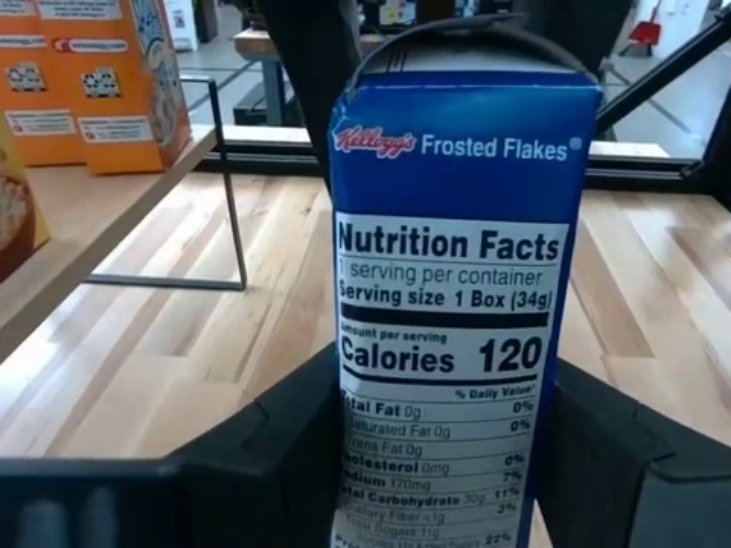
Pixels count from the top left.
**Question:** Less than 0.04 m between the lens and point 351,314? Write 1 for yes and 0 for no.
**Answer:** 0

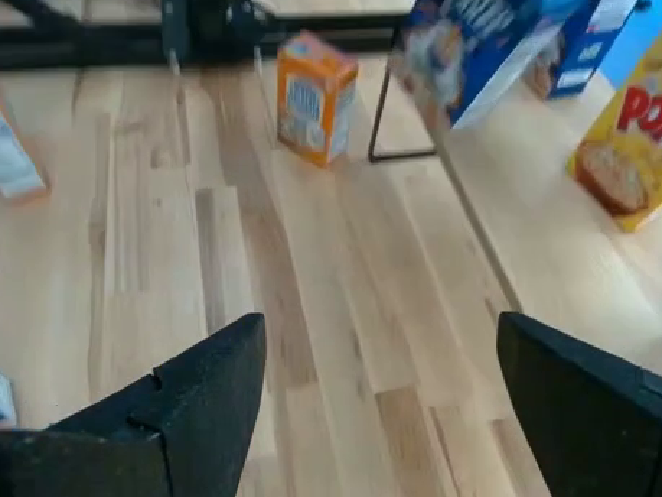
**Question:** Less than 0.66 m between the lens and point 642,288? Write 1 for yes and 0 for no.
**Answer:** 1

